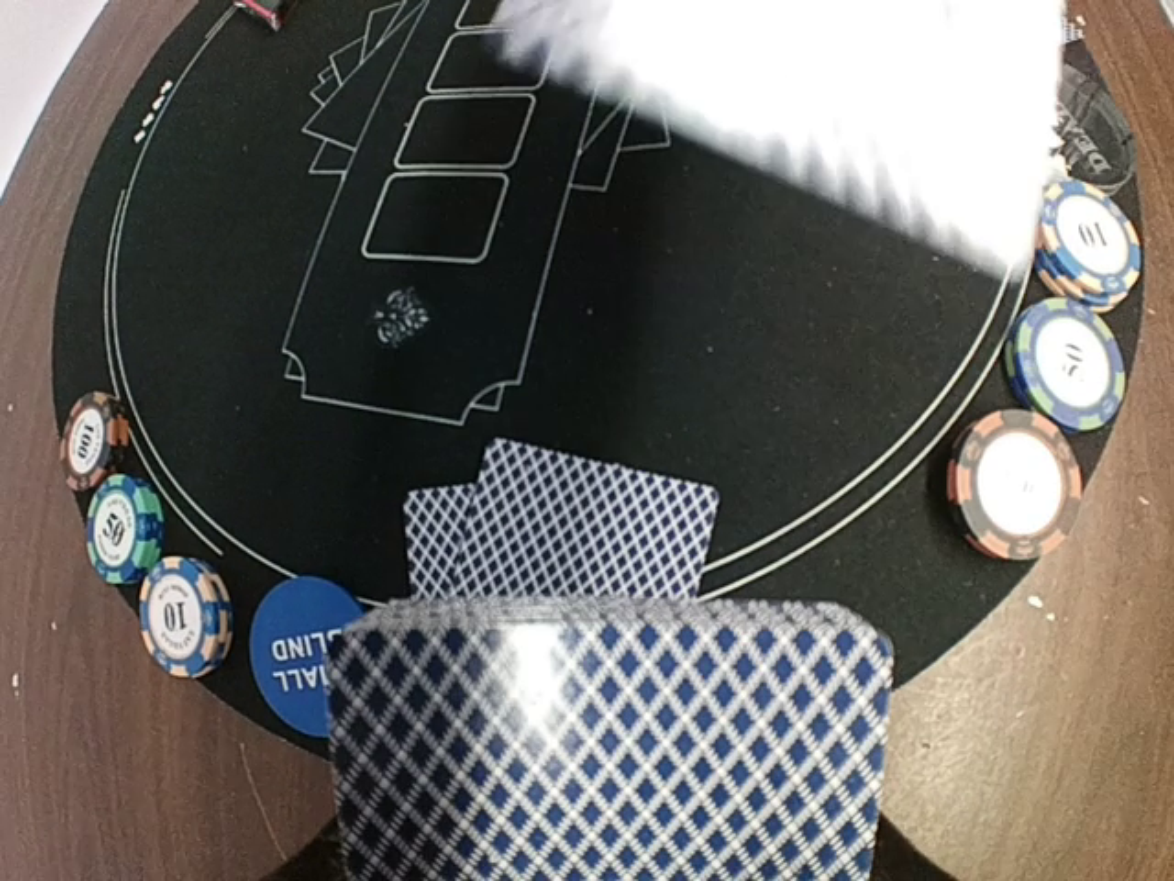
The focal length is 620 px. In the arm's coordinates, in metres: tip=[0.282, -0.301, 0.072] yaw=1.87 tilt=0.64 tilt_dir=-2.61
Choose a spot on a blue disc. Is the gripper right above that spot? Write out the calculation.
Blue disc: pixel (303, 613)
Spot straight below the gripper: (609, 779)
Offset right in the picture ≈ -0.100 m
Offset up in the picture ≈ 0.021 m
Picture right, in the arm's axes = (cos(yaw), sin(yaw)) = (cos(1.87), sin(1.87)) = (-0.295, 0.956)
Picture up, in the arm's axes = (-sin(yaw), cos(yaw)) = (-0.956, -0.295)
Move = offset right × picture right + offset up × picture up = -0.100 × (-0.295, 0.956) + 0.021 × (-0.956, -0.295) = (0.009, -0.102) m
New position = tip + move = (0.282, -0.301) + (0.009, -0.102) = (0.291, -0.403) m
Length of the move = √(0.009² + (-0.102)²) = 0.102 m
Lined up (within 0.02 m)? 0.102 ≥ 0.02, so no
